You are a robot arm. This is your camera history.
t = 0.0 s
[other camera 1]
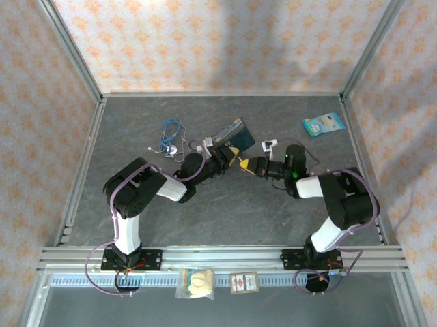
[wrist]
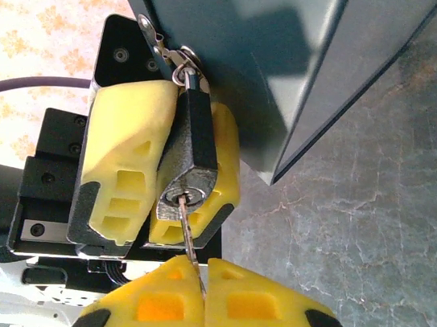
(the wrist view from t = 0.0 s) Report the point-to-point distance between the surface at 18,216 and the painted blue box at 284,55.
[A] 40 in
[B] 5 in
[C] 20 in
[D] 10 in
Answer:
[B]
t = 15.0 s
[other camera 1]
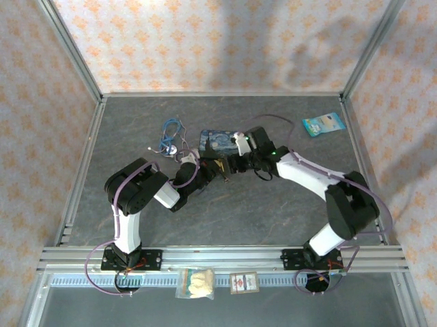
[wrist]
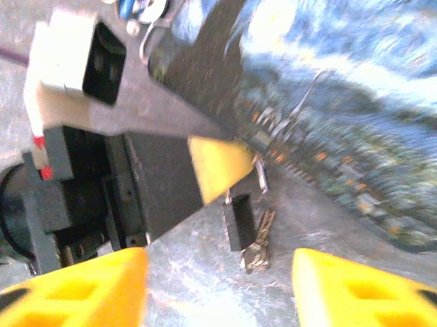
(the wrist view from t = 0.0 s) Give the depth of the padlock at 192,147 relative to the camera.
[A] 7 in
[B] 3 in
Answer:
[B]
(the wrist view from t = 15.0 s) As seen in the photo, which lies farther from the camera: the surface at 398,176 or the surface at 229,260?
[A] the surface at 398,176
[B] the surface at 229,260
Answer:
[B]
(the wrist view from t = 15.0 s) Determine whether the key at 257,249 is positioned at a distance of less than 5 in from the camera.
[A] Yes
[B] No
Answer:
[B]
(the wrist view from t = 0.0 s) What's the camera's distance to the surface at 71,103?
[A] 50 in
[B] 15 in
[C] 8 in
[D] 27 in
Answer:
[D]
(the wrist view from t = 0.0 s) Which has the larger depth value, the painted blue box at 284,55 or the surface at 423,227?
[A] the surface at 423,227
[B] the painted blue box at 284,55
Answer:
[A]
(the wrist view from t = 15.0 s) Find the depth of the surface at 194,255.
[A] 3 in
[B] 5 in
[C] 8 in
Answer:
[C]
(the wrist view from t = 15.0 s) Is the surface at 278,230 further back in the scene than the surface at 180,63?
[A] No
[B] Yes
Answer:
[B]
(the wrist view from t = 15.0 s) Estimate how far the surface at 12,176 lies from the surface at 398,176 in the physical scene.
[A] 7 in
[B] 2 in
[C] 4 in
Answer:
[A]
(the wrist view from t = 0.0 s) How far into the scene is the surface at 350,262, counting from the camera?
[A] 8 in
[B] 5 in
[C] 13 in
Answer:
[A]
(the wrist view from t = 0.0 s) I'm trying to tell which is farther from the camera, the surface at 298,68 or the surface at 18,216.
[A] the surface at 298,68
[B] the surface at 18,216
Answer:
[B]
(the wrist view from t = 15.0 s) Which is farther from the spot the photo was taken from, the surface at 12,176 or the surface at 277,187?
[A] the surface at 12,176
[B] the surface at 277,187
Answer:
[B]
